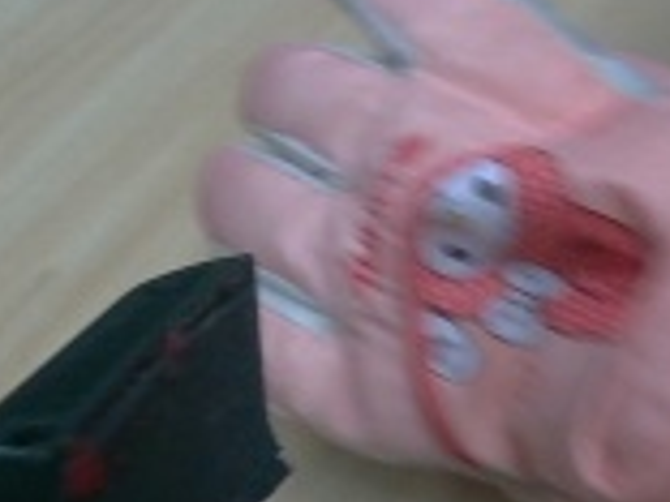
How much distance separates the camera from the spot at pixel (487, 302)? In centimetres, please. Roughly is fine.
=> 17 cm
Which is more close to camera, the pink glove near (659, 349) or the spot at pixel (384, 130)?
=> the pink glove near (659, 349)
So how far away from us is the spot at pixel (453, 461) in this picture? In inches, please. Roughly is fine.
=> 7 in
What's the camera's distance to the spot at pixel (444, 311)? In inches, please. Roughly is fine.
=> 7 in
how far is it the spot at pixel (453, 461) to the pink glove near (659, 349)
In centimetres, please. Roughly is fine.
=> 6 cm
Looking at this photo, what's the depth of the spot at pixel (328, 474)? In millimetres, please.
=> 238 mm
